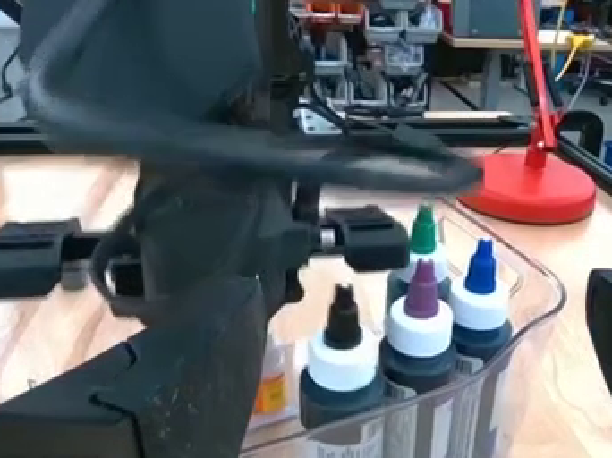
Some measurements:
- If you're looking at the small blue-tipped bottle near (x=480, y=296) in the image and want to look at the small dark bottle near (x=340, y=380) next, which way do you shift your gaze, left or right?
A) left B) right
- A) left
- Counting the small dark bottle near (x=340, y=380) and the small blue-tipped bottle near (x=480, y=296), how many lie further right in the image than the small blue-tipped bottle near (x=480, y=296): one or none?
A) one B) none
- B) none
